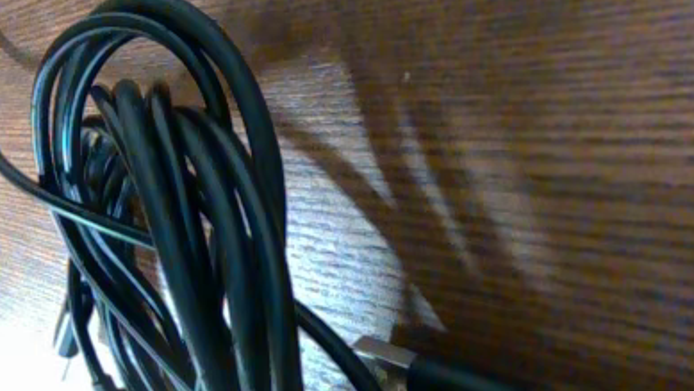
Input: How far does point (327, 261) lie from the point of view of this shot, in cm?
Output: Approx. 10.8 cm
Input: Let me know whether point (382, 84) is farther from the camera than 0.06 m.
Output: Yes
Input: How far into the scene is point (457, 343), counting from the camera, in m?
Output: Approx. 0.094 m
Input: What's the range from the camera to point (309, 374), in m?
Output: Approx. 0.116 m
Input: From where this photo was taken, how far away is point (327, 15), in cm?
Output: Approx. 9.9 cm
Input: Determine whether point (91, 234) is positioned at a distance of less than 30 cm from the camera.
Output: Yes
